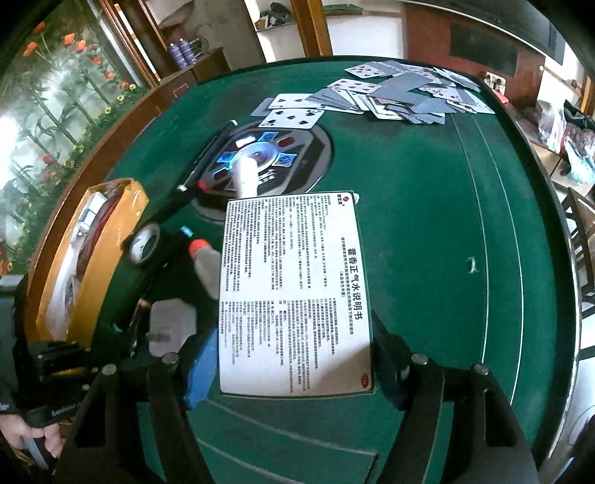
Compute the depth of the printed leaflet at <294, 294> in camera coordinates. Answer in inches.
4.0
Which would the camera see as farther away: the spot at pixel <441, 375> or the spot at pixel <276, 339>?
spot at pixel <276, 339>
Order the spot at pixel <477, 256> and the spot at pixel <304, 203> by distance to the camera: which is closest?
spot at pixel <304, 203>
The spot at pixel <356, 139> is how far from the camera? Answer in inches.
9.9
